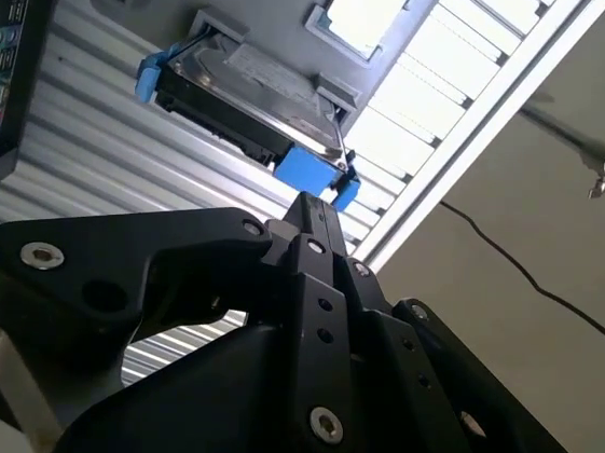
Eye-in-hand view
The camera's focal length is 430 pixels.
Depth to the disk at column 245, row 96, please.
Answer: Somewhere near 8.1 inches.
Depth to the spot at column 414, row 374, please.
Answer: Somewhere near 3.2 inches.
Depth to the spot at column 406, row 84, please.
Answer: Somewhere near 13.5 inches.
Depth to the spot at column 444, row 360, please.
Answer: Somewhere near 4.0 inches.
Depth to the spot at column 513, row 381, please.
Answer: Somewhere near 67.8 inches.
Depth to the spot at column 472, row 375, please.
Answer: Somewhere near 3.8 inches.
